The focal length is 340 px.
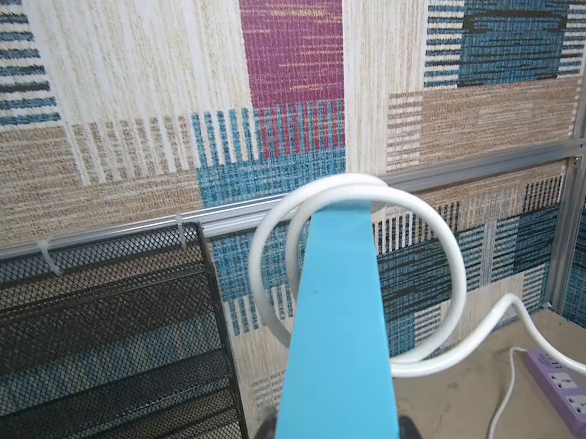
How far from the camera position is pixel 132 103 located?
390 mm

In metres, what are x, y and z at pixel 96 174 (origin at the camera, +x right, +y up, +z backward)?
(-0.205, 0.043, -0.397)

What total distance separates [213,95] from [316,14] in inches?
6.22

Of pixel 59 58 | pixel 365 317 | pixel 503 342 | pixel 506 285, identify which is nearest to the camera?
pixel 365 317

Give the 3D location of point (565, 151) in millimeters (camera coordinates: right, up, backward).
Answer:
(567, 134, -637)

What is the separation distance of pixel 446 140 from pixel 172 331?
0.503m

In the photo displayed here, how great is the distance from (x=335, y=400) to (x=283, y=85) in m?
0.404

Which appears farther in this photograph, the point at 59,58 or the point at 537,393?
the point at 537,393

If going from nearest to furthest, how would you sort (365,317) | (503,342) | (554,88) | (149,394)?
(365,317) → (149,394) → (554,88) → (503,342)

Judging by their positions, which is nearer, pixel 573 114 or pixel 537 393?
pixel 537 393

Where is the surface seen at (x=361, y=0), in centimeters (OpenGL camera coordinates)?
(9.1, 26.4, -44.3)

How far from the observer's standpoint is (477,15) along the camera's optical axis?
1.683ft

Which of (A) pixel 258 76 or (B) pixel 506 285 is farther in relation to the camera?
(B) pixel 506 285

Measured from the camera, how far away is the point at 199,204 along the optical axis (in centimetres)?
44.4

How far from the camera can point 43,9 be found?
0.352 metres

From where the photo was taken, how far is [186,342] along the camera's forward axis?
1.518 feet

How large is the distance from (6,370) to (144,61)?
1.090 ft

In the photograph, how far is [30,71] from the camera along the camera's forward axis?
36.3 centimetres

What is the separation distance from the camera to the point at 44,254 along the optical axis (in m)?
0.379

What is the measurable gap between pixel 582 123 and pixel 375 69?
518mm

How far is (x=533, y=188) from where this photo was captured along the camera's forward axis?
66.5 cm

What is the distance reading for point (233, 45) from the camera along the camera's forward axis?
0.407 m

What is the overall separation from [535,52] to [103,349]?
2.607 feet
